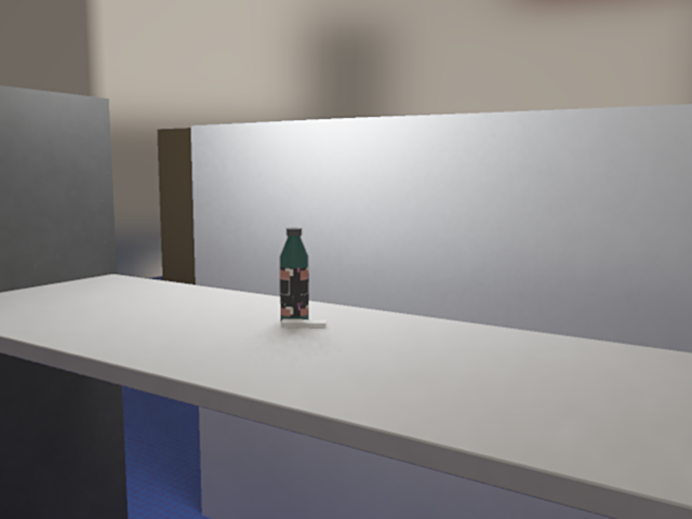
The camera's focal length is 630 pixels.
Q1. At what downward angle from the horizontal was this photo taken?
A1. 8 deg

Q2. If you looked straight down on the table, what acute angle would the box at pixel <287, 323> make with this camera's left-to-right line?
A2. 4 deg

